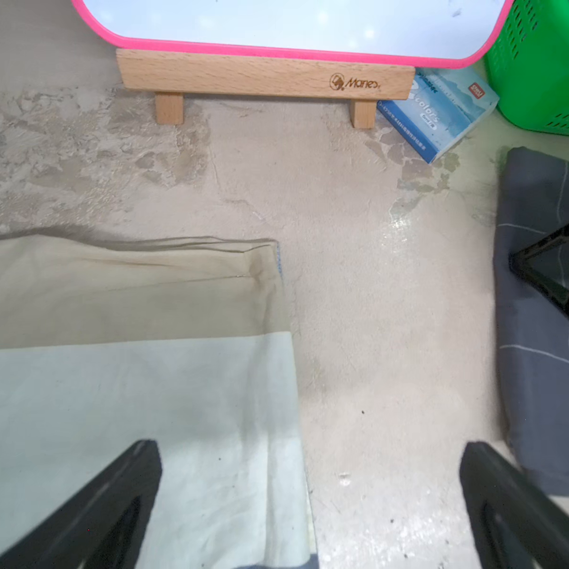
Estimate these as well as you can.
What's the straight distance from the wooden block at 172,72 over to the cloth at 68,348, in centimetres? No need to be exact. My estimate is 17 cm.
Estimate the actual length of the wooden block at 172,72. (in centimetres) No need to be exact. I'd put the wooden block at 172,72 at 19 cm.
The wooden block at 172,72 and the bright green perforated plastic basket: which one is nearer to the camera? The wooden block, by the look of it.
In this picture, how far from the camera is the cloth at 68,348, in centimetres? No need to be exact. Approximately 19 cm.
